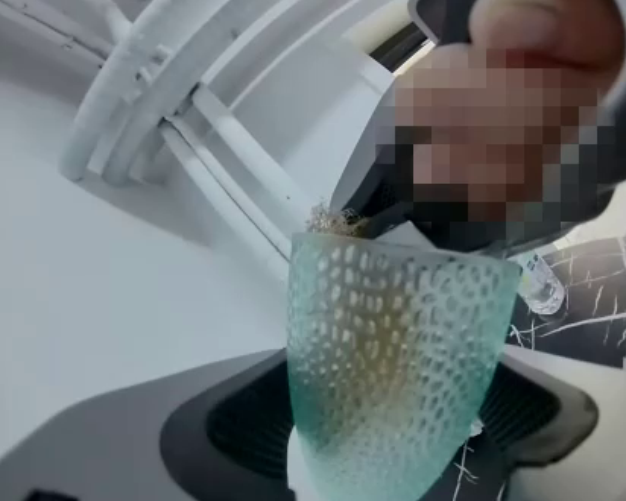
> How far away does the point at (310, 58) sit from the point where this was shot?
The z-distance from the camera to the point at (310, 58) is 86.5 centimeters.
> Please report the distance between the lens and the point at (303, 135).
The estimated depth of the point at (303, 135) from the camera is 91.7 centimeters.
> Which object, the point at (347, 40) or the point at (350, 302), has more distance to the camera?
Of the point at (347, 40) and the point at (350, 302), the one sitting further away is the point at (347, 40).
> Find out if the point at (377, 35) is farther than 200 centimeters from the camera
No.
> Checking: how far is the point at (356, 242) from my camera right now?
From the lens, the point at (356, 242) is about 7.2 centimeters away.
